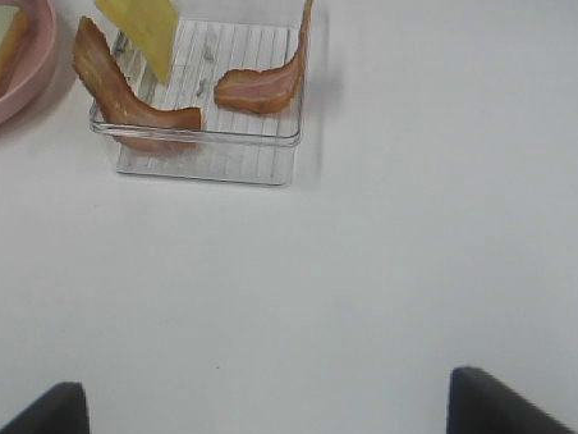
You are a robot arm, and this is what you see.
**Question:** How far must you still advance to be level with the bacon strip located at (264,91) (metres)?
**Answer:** about 0.367 metres

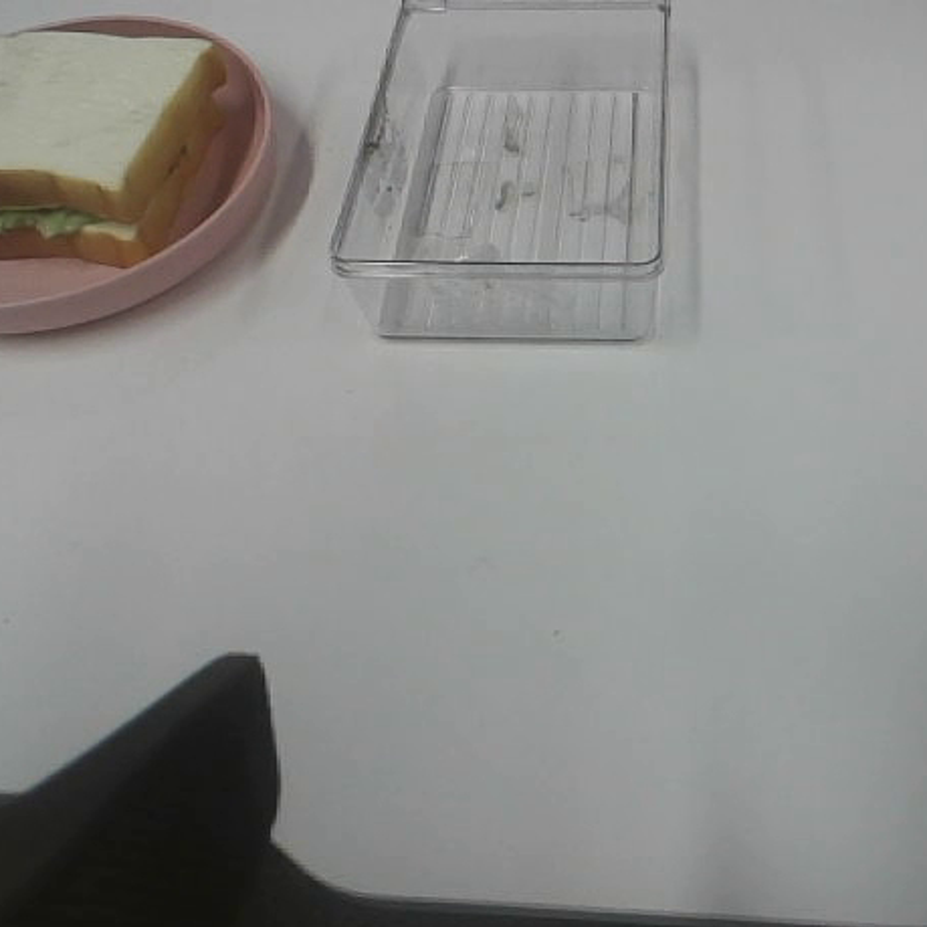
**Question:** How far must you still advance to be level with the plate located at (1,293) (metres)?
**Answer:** about 0.350 metres

